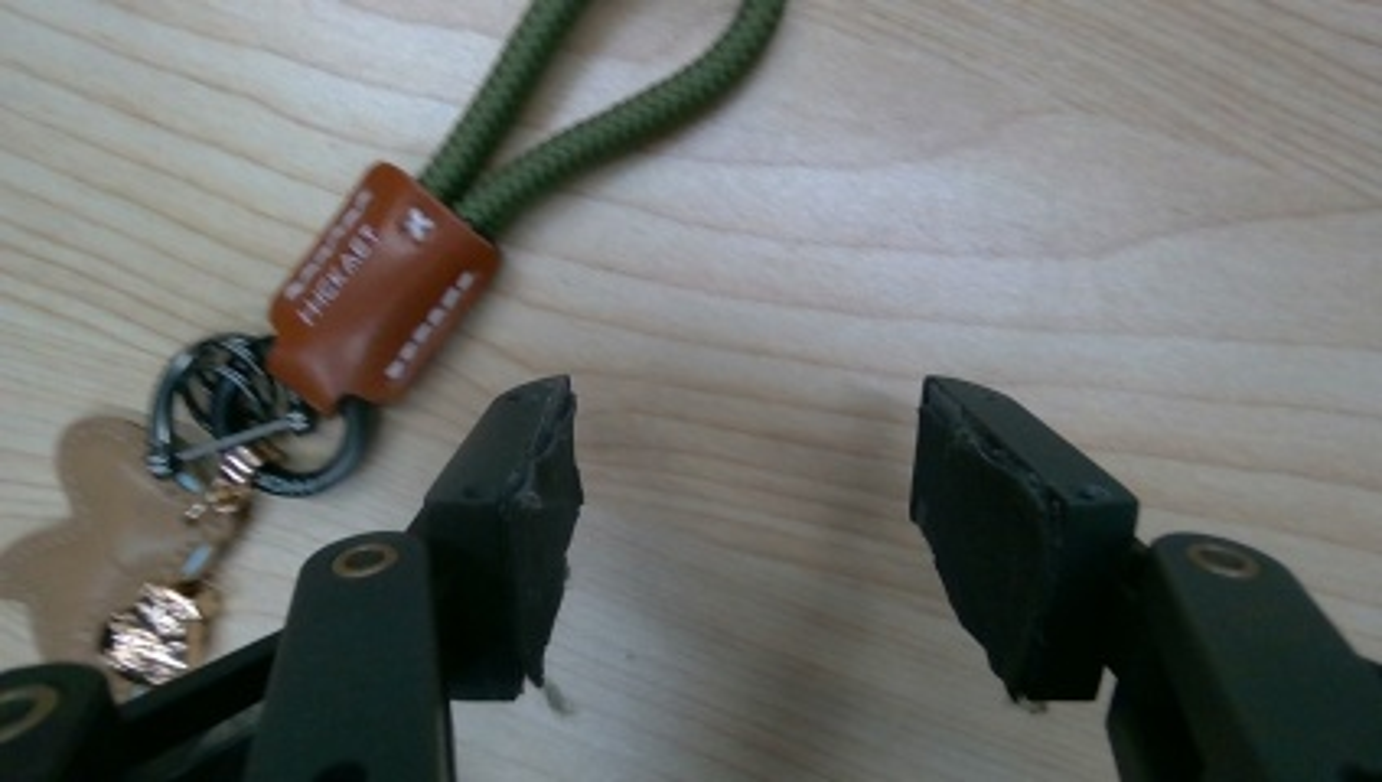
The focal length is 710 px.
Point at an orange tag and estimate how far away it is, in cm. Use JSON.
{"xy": [386, 285], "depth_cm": 10.9}
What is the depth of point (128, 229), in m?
0.122
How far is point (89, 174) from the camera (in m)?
0.122
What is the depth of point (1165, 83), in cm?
11.3
